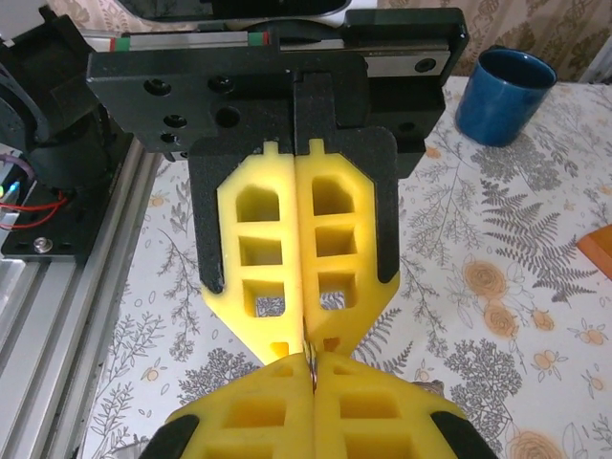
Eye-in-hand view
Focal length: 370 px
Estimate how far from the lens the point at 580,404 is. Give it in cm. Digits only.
28.2

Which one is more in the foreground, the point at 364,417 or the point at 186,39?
point at 364,417

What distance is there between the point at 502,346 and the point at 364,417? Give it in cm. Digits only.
28.4

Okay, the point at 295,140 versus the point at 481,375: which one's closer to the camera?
point at 295,140

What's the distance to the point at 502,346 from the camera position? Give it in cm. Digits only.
30.6

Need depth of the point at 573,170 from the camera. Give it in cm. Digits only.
45.4

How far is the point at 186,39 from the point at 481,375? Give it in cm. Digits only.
30.4

